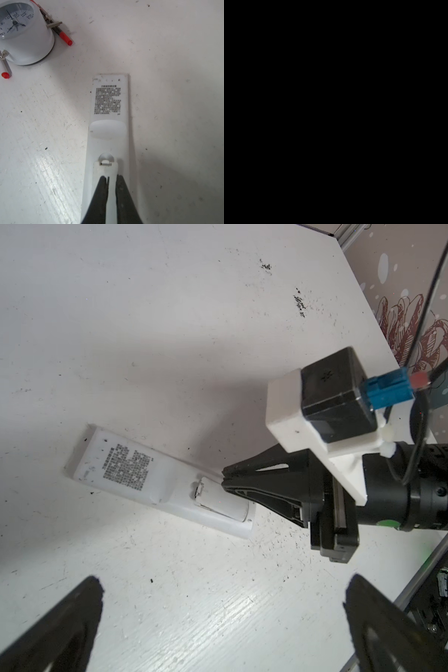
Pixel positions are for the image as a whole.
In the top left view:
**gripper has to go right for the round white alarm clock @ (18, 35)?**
No

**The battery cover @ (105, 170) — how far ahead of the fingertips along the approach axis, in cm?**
2.3 cm in the pointing direction.

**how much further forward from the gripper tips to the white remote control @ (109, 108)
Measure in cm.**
Around 7.8 cm to go.

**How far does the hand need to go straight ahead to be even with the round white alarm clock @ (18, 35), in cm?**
13.0 cm along the approach axis.

